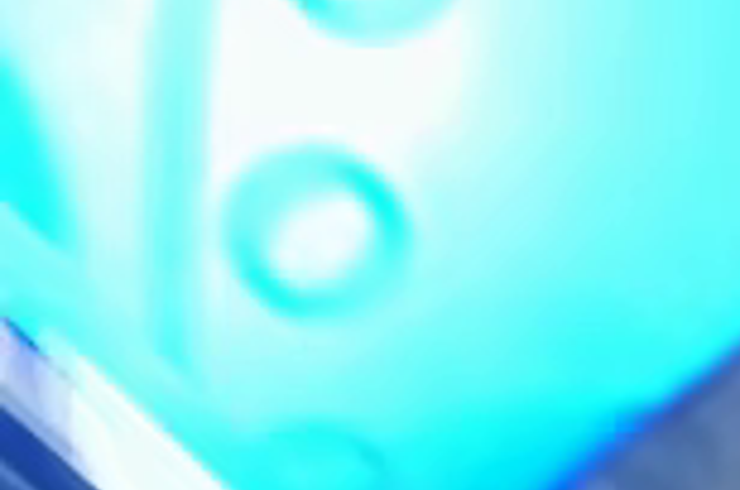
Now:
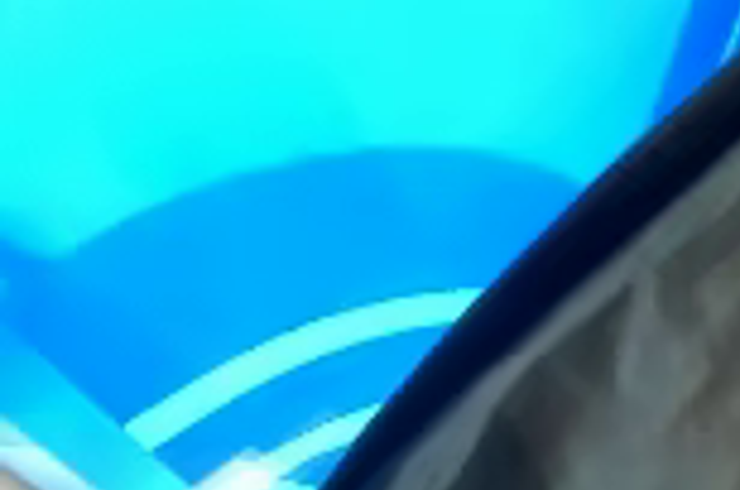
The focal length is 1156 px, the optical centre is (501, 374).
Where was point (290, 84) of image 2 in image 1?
[453, 365]
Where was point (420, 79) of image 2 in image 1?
[536, 356]
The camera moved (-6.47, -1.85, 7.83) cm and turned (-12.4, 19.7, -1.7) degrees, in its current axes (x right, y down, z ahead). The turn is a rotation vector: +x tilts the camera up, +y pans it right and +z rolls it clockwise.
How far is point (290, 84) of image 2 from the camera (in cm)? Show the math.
In image 1: (453, 365)
Lens distortion: small
Corrected for the turn = (453, 365) rotated by (12.4, -19.7, 1.7) degrees = (28, 89)
Parallax in x = 28 - 290 = -262 px
Pixels from centre = 28 - 501 = -473 px
Depth = (focal length * move right - pixels from centre * move ahead) / parallax = (1156 * (-6.47) - (-473) * 7.83) / (-262) = (-7479.32 - (-3703.59)) / (-262) = -3775.73 / (-262) = 14.4 cm
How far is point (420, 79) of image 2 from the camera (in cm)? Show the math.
In image 1: (536, 356)
Lens distortion: small
Corrected for the turn = (536, 356) rotated by (12.4, -19.7, 1.7) degrees = (124, 86)
Parallax in x = 124 - 420 = -296 px
Pixels from centre = 124 - 501 = -377 px
Depth = (focal length * move right - pixels from centre * move ahead) / parallax = (1156 * (-6.47) - (-377) * 7.83) / (-296) = (-7479.32 - (-2951.91)) / (-296) = -4527.41 / (-296) = 15.3 cm
